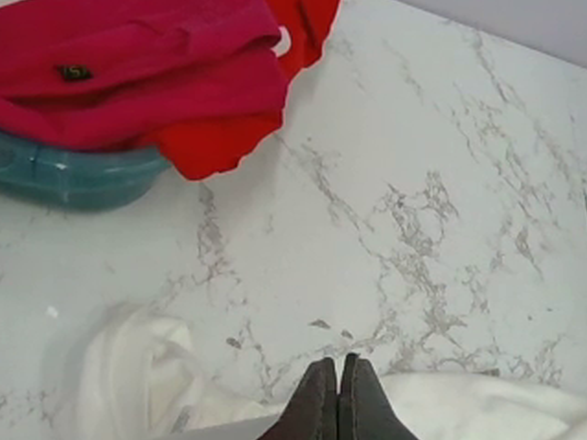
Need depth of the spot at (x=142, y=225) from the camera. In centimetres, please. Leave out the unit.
49.9
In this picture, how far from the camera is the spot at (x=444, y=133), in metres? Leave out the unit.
0.643
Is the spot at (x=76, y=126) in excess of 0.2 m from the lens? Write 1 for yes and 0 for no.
1
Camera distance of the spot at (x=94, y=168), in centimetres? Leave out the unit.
41.3
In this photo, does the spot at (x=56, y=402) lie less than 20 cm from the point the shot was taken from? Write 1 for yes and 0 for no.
0
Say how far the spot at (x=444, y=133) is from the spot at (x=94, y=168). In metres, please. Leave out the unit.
0.339
